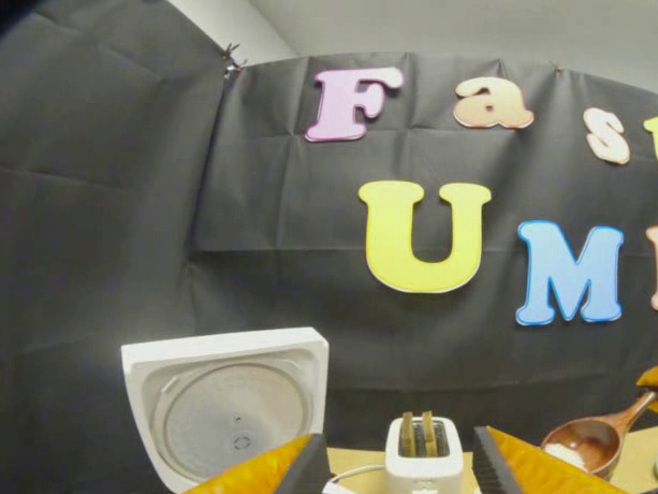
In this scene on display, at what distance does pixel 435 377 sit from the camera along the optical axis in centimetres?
83.1

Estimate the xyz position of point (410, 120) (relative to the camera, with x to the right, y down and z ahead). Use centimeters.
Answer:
(23.1, -45.0, 97.7)

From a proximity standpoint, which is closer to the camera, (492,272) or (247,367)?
(247,367)

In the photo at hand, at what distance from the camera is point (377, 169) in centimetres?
96.4

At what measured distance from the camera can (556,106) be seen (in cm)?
86.5

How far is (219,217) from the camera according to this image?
1037 mm

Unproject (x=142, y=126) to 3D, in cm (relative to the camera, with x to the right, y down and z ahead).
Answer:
(-56.2, -41.1, 84.1)

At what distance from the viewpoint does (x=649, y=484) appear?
295 mm

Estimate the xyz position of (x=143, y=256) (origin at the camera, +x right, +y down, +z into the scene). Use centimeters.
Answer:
(-52.4, 1.0, 86.0)

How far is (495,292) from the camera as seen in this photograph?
0.83 metres

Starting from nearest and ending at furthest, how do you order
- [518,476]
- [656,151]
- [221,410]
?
1. [518,476]
2. [221,410]
3. [656,151]

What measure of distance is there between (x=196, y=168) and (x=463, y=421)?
121.4 centimetres

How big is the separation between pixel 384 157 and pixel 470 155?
25.3 cm

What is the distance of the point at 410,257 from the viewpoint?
0.90 m

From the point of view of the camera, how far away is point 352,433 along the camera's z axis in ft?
2.78

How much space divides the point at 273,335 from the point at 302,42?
2.79 m

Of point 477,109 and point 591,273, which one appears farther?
point 477,109

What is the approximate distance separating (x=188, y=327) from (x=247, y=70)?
1060 mm

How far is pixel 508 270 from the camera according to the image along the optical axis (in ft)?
2.73

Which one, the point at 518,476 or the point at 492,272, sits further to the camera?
the point at 492,272

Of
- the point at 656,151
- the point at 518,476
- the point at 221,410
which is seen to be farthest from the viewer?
the point at 656,151

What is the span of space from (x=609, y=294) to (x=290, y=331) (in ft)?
3.01

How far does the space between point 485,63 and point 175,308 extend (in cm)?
136.3
